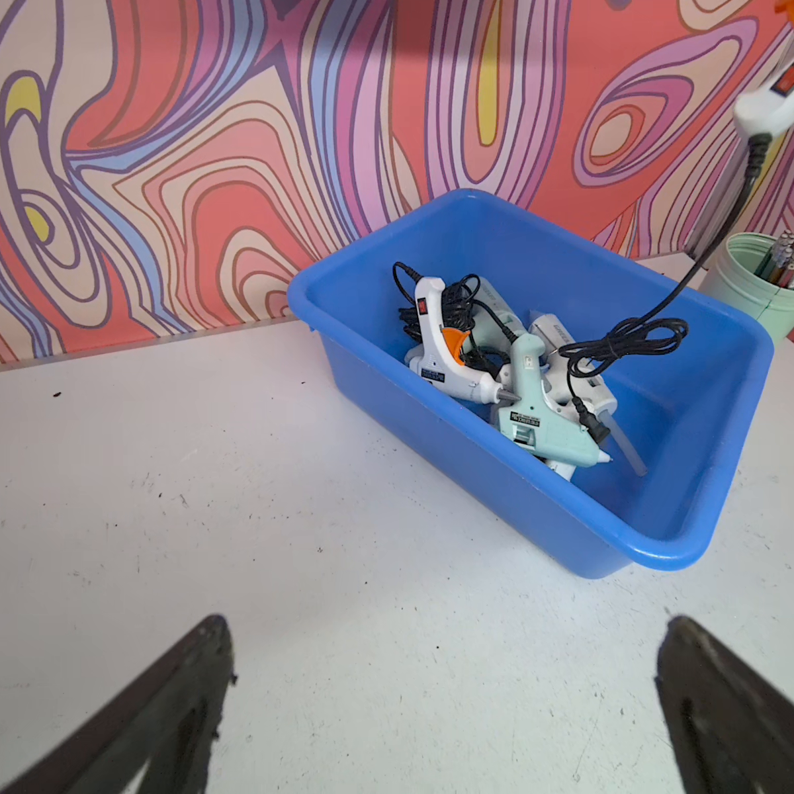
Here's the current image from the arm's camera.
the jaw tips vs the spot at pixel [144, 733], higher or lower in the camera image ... higher
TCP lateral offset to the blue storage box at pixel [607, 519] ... 107 millimeters right
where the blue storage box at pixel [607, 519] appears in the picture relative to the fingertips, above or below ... above
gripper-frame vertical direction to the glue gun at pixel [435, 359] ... down
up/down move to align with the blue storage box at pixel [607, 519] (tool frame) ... 115 millimeters down
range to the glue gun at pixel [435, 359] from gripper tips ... 362 millimeters
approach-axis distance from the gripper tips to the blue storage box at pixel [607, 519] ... 162 millimeters
